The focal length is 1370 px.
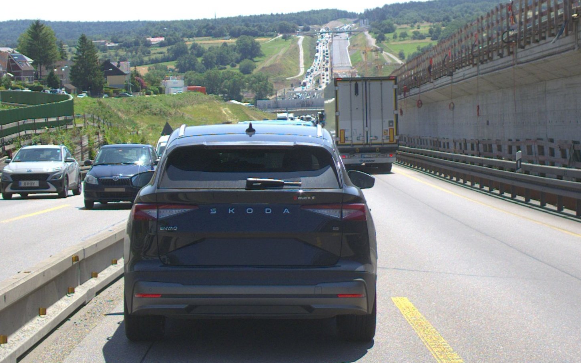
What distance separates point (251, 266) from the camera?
29.2 feet

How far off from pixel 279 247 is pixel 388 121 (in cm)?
4761

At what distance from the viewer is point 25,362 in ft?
29.6

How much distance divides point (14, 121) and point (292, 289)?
45844 millimetres

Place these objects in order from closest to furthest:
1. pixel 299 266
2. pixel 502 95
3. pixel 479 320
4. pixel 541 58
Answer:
pixel 299 266
pixel 479 320
pixel 541 58
pixel 502 95

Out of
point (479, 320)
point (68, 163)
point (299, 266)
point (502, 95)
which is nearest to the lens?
point (299, 266)

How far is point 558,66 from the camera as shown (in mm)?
44664

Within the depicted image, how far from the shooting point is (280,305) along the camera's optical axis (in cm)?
881

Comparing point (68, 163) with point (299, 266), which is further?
point (68, 163)

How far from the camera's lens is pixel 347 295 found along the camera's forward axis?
350 inches

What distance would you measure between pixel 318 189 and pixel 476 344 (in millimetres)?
2026

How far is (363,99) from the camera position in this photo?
2215 inches

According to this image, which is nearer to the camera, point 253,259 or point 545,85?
point 253,259

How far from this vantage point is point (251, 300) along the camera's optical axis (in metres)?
8.83

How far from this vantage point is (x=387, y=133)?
5631cm

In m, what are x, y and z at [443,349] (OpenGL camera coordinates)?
(1.10, -1.20, -9.88)

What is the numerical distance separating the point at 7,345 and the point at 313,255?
2.04m

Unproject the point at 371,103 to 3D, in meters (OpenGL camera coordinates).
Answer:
(3.33, 3.17, -56.29)

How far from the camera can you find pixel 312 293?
892cm

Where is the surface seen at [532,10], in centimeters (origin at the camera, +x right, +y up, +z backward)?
(815, 574, -4625)

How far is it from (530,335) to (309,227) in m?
2.61

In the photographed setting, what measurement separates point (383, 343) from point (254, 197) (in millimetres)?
1500

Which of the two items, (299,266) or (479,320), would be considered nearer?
(299,266)
